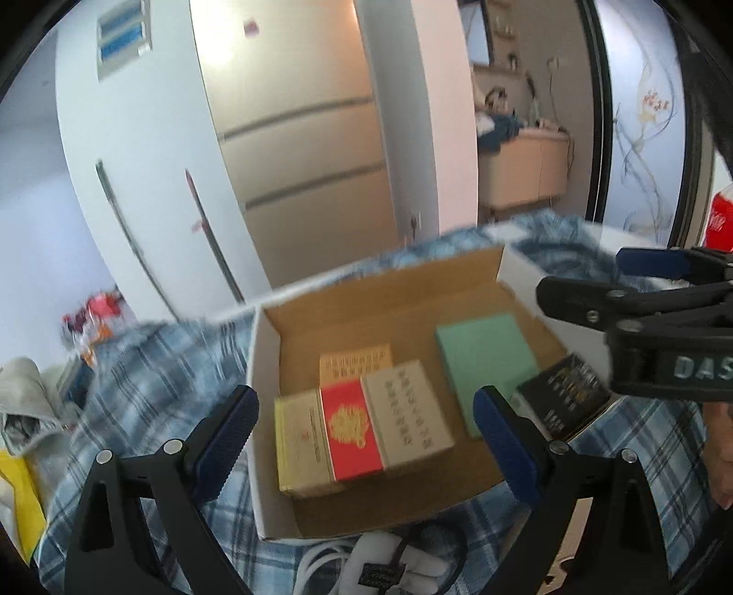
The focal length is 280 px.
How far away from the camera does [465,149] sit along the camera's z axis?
3.404ft

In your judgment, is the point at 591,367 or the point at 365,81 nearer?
the point at 591,367

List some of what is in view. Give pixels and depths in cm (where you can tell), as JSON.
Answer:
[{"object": "green folded cloth", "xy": [488, 366], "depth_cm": 19.1}, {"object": "black tissue pack", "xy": [566, 398], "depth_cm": 13.8}, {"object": "open cardboard box", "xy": [261, 366], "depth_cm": 19.3}, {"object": "black cord", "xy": [394, 563]}, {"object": "small orange box", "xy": [358, 364], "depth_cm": 19.3}]

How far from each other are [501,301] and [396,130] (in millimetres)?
1283

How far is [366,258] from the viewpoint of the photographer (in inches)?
42.91

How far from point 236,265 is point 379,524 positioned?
151.9 centimetres

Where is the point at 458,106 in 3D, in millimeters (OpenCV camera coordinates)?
(387, -845, 909)

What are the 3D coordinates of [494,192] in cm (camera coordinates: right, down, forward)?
(63.5, -57.9, 121.3)

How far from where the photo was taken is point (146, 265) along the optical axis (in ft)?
3.887

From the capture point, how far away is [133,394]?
190 millimetres

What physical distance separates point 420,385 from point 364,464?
0.051m

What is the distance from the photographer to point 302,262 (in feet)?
3.292

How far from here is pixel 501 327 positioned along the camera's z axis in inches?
8.38

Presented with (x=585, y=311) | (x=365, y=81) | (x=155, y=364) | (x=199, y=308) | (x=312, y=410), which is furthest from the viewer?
(x=199, y=308)

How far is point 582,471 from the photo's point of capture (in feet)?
0.166

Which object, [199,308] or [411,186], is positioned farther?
[199,308]

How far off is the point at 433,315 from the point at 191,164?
1.381 metres

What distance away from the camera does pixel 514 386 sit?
0.175 m
